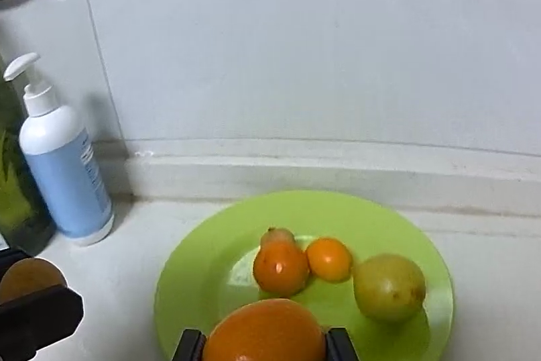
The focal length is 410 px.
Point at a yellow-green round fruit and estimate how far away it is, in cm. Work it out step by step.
Pixel: (390, 283)
Endpoints: (353, 288), (426, 288)
Apparent span = 426 - 353 = 73 px
True span ≈ 4.9 cm
Depth = focal length · true span / apparent span = 410 · 4.9 / 73 = 27.5 cm
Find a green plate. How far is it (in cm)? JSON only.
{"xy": [208, 280], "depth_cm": 32.0}
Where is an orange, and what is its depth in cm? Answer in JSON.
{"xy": [263, 355], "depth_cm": 9.9}
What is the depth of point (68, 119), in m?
0.31
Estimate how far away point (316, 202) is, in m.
0.37
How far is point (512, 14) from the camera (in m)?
0.25
